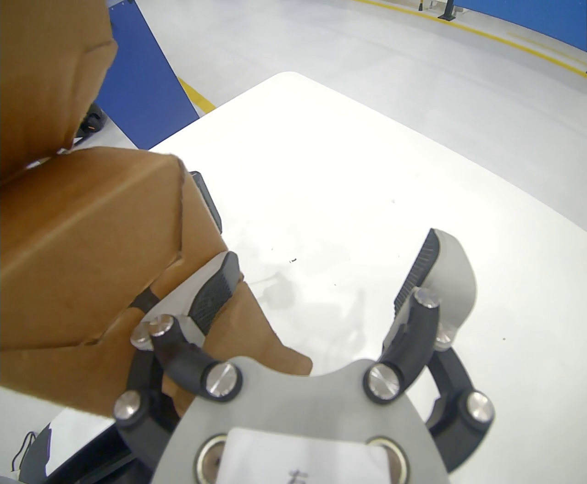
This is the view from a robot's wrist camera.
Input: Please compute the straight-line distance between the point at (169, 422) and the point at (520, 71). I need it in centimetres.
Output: It comes to 270.7 centimetres.
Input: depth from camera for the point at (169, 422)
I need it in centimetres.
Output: It's 6.3 centimetres away.
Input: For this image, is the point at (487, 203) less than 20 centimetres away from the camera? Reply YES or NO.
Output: NO
